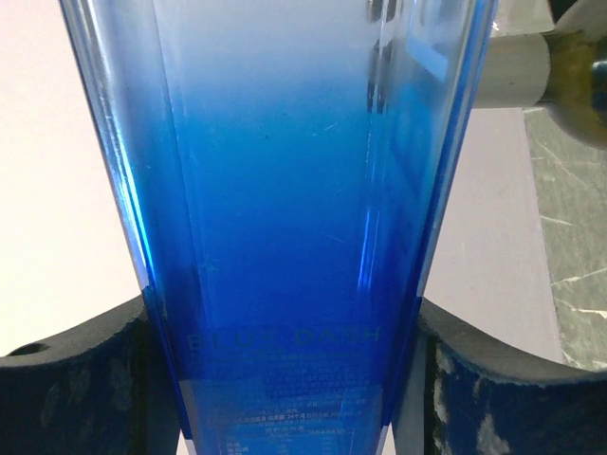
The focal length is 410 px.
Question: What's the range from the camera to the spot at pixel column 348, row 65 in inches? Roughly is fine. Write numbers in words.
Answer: Three inches

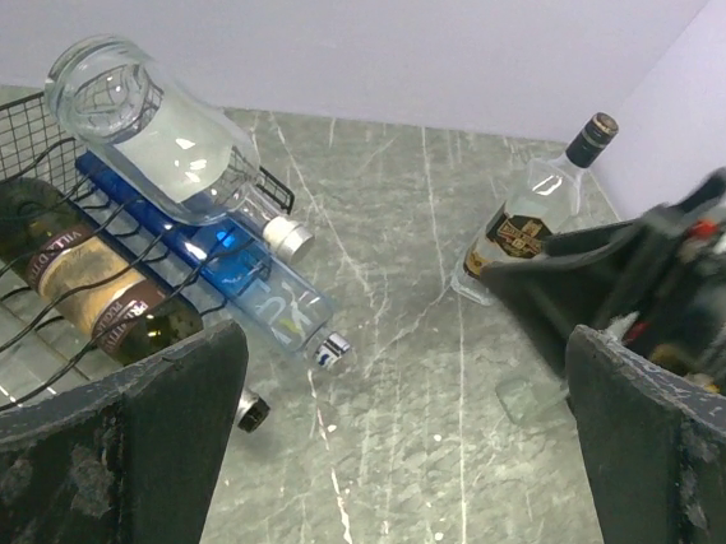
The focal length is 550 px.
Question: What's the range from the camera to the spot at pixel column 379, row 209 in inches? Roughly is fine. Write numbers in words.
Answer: Twenty-nine inches

